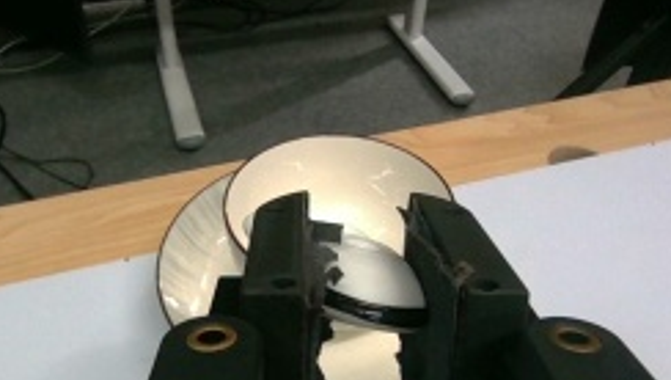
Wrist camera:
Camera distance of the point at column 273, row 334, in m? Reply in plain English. The point at column 273, row 334 appears at a camera distance of 0.076 m.
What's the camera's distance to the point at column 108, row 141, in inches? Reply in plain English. The camera is separated from the point at column 108, row 141 by 57.8 in.
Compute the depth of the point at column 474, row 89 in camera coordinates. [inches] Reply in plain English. The range from the camera to the point at column 474, row 89 is 67.2 in.
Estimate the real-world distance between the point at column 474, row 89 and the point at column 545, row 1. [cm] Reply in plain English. Straight-line distance, the point at column 474, row 89 to the point at column 545, row 1: 70.3 cm.
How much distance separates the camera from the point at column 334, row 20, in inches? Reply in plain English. The z-distance from the camera to the point at column 334, row 20 is 79.2 in.
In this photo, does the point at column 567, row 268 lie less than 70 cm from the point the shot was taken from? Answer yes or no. Yes
